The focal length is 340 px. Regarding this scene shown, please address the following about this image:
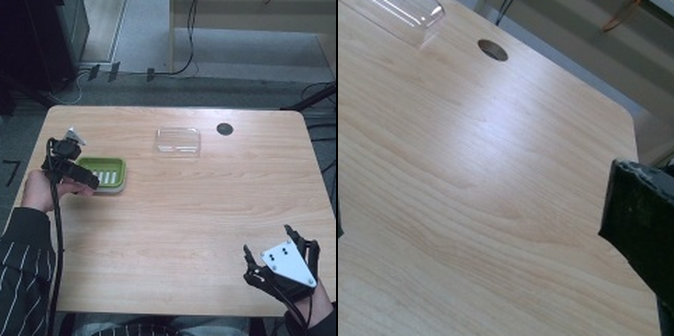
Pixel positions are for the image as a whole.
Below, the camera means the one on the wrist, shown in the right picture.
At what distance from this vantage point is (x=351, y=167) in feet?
0.787

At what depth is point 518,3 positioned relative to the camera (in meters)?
1.458

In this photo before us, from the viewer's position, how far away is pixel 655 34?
1.421m

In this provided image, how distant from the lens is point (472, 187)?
29.2 centimetres

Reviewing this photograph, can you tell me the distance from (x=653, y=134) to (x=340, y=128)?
1.637m

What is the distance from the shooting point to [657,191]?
0.084 m

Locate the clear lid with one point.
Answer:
(391,5)

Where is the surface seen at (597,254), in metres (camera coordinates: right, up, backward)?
(0.081, -0.079, -0.320)

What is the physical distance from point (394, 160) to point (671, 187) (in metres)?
0.223

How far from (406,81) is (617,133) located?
1.013 feet

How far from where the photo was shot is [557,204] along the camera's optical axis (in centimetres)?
33.7

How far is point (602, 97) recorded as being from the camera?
0.559m

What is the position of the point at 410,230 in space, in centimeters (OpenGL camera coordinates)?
(-6.9, -4.5, -23.5)

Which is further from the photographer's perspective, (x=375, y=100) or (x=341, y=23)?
(x=341, y=23)

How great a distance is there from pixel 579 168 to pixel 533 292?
17.6cm

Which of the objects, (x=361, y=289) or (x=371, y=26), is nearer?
(x=361, y=289)

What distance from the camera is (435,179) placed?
0.906 feet

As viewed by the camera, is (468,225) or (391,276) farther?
(468,225)
